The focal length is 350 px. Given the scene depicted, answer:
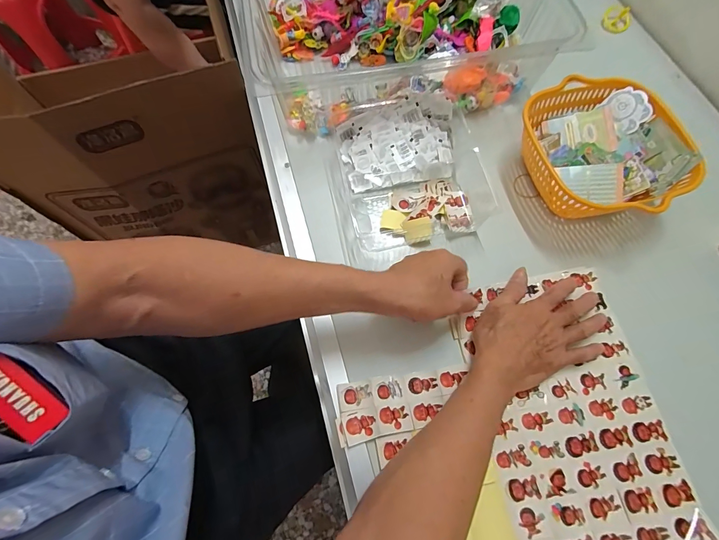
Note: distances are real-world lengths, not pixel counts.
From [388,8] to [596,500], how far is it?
746mm

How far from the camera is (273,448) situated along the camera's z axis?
0.500 m

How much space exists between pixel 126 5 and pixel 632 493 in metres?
1.217

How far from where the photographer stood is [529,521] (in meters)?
0.359

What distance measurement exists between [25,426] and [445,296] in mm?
320

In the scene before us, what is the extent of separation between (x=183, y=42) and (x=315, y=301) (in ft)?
2.839

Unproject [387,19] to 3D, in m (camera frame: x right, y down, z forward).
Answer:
(0.047, -0.423, 0.584)

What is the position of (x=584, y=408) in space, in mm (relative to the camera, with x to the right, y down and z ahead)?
(258, 159, 398)

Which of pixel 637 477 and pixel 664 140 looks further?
pixel 664 140

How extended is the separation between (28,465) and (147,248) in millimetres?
154

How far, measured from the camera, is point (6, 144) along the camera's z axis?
644mm

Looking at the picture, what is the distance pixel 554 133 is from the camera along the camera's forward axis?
1.654 feet

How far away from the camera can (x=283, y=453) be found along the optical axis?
0.499 metres

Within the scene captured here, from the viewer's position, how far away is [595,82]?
490 millimetres

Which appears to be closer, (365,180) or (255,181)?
(365,180)

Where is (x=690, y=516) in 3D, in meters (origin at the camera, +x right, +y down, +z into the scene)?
(0.346, 0.257, 0.362)

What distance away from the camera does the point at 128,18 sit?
2.576ft

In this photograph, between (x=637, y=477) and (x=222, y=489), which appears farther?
(x=222, y=489)

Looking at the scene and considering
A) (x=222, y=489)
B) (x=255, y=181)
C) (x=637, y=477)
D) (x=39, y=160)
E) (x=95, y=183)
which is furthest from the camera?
(x=255, y=181)

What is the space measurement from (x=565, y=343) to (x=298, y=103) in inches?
20.64

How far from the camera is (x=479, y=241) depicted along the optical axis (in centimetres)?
48.4

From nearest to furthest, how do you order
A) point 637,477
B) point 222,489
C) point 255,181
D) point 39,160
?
point 637,477, point 222,489, point 39,160, point 255,181

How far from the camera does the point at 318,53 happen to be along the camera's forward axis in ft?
2.047
